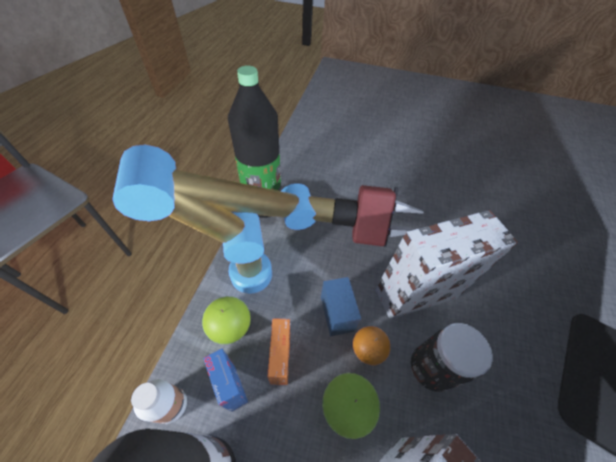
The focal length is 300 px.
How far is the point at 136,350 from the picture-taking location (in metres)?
1.35

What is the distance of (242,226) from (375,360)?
0.979 feet

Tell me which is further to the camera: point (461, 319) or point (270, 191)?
point (461, 319)

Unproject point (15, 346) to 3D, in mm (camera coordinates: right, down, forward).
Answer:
(-1322, 520, 1344)

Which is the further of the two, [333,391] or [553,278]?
[553,278]

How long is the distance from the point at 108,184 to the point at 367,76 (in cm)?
176.5

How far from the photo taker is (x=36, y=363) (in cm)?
130.6

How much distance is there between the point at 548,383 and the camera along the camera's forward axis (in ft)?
1.65

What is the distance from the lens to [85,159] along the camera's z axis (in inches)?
81.54

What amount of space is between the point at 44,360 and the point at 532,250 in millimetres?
1864

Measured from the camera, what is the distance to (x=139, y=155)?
0.34 m

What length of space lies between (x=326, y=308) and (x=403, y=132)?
2.057 feet

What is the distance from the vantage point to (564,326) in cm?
56.1

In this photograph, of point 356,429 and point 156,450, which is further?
point 356,429

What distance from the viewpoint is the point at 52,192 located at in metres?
1.28

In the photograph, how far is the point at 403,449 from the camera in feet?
1.27

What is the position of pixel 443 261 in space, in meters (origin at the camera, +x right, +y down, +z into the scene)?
(0.183, 0.041, 0.402)
